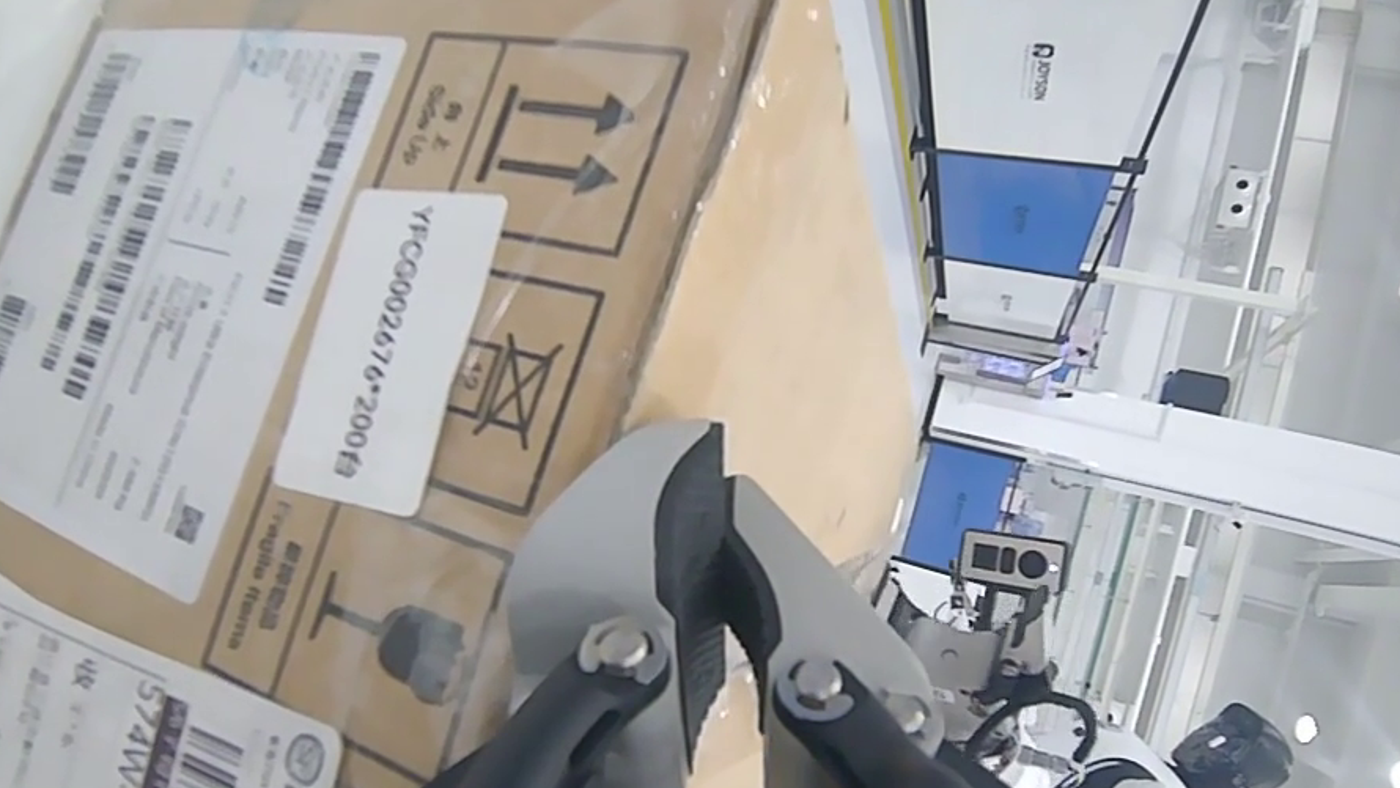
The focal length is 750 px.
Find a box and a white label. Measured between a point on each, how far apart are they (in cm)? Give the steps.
Box: at (365, 227), depth ≈ 12.2 cm
White label: at (107, 395), depth ≈ 13.2 cm
Offset in the image plane ≈ 5.9 cm
Depth offset = 13.2 - 12.2 = 1.0 cm
Straight-line distance = √(offset in the image plane² + depth offset²) = √(5.9² + 1.0²) = 6.0 cm
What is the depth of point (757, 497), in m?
0.121
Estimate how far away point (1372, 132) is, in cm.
427.7
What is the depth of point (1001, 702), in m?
0.392
